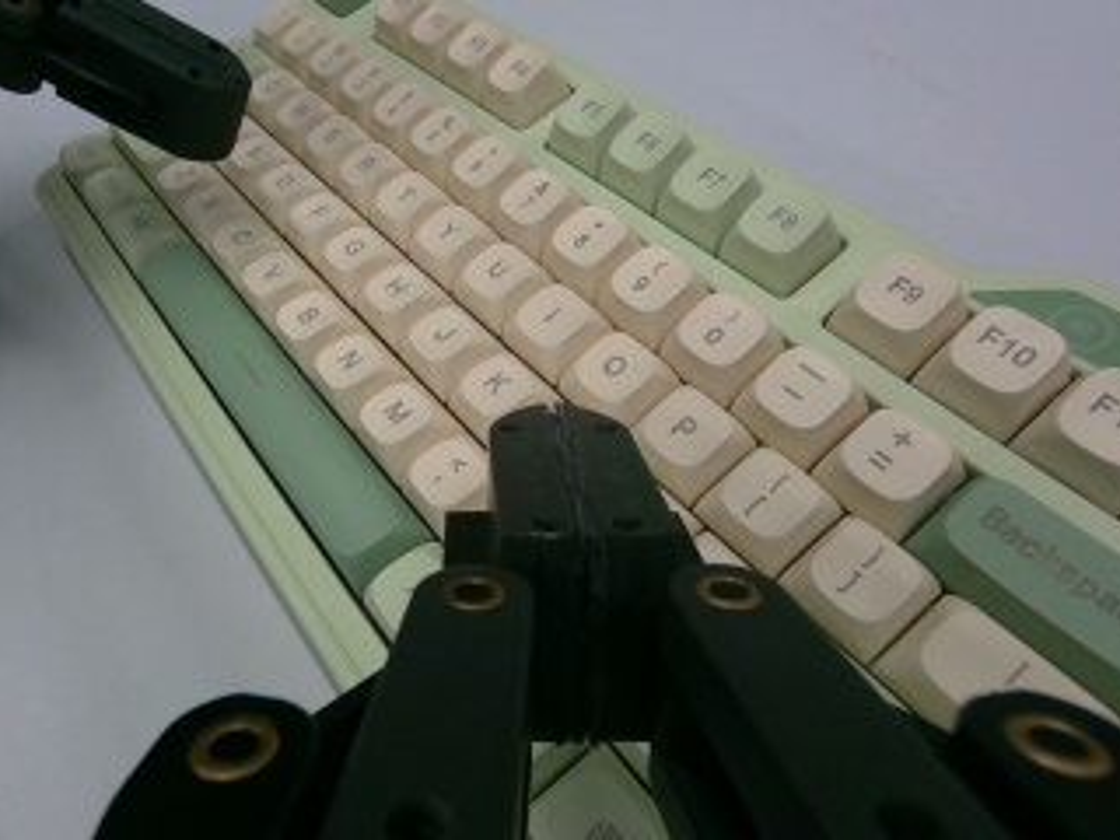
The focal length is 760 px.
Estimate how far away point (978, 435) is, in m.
0.128
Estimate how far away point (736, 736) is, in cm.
5.4
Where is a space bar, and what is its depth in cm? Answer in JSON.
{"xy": [355, 512], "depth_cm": 14.6}
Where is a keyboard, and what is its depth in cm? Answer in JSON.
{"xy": [474, 239], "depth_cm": 17.6}
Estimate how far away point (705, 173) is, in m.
0.164
